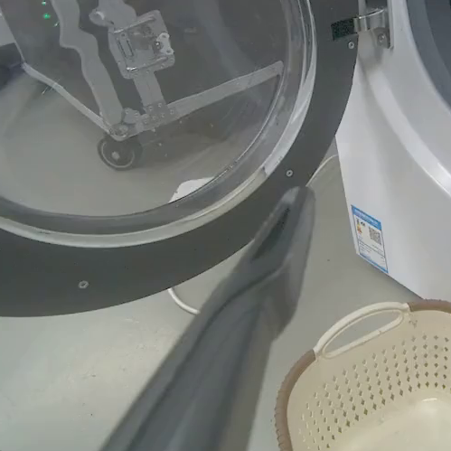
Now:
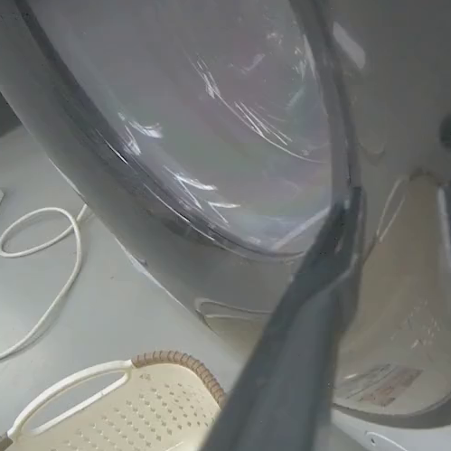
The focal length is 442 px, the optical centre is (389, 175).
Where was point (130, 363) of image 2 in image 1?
[406, 306]
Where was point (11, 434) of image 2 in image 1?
[316, 351]
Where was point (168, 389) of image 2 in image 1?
[424, 340]
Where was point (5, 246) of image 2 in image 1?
hidden
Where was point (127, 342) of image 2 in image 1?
[352, 312]
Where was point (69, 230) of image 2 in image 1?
hidden
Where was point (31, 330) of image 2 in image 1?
hidden
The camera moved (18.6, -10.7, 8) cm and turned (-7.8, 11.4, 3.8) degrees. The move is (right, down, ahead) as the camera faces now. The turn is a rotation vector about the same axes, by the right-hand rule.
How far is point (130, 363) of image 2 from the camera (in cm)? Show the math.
Same point in image 1: (406, 306)
Lens distortion: too large to triangulate
Depth by eye ≈ 43.6 cm
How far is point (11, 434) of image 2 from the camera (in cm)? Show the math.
Same point in image 1: (316, 351)
Lens distortion: too large to triangulate
Depth by eye ≈ 38.2 cm
